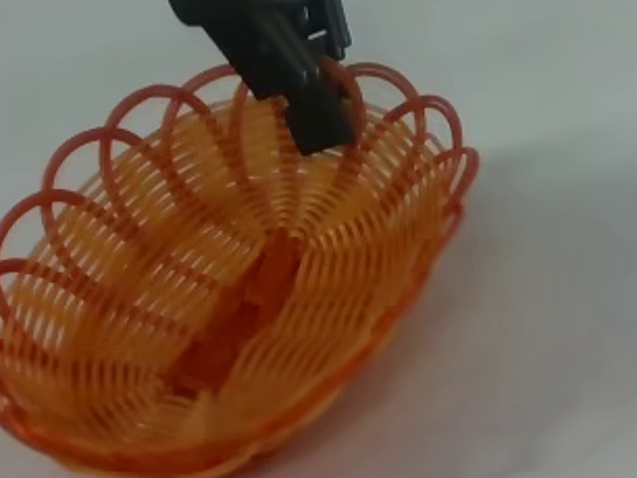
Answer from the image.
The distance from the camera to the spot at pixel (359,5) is 57.1 centimeters.
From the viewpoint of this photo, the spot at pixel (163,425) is 33.9 centimeters away.
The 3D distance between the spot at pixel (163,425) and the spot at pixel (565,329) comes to 11.6 centimeters.
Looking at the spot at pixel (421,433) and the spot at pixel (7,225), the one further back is the spot at pixel (7,225).
